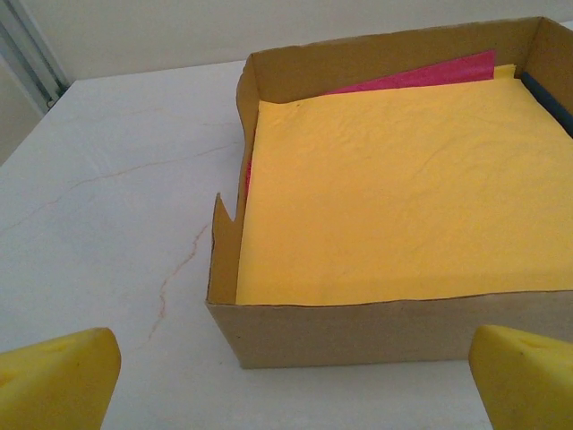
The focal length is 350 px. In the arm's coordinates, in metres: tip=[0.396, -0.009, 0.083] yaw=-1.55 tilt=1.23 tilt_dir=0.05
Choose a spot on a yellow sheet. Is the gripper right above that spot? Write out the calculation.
Yellow sheet: at (428, 192)
Spot straight below the gripper: (309, 419)
Offset right in the picture ~ 0.074 m
Offset up in the picture ~ 0.109 m
Picture right, in the arm's axes = (cos(yaw), sin(yaw)) = (cos(-1.55), sin(-1.55)) = (0.021, -1.000)
Picture up, in the arm's axes = (-sin(yaw), cos(yaw)) = (1.000, 0.021)
Move = offset right * picture right + offset up * picture up = 0.074 * (0.021, -1.000) + 0.109 * (1.000, 0.021) = (0.111, -0.072) m
Goal = tip + move = (0.396, -0.009) + (0.111, -0.072) = (0.507, -0.081) m
Length of the move = sqrt(0.111**2 + (-0.072)**2) = 0.132 m
Lined up (within 0.02 m)? 0.132 >= 0.02, so no
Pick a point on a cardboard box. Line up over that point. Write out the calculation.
Cardboard box: at (403, 331)
Spot straight below the gripper: (309, 419)
Offset right in the picture ~ 0.036 m
Offset up in the picture ~ 0.017 m
Picture right, in the arm's axes = (cos(yaw), sin(yaw)) = (cos(-1.55), sin(-1.55)) = (0.021, -1.000)
Picture up, in the arm's axes = (-sin(yaw), cos(yaw)) = (1.000, 0.021)
Move = offset right * picture right + offset up * picture up = 0.036 * (0.021, -1.000) + 0.017 * (1.000, 0.021) = (0.018, -0.036) m
Goal = tip + move = (0.396, -0.009) + (0.018, -0.036) = (0.414, -0.045) m
Length of the move = sqrt(0.018**2 + (-0.036)**2) = 0.040 m
Lined up to begin with (within 0.02 m)? 0.040 >= 0.02, so no
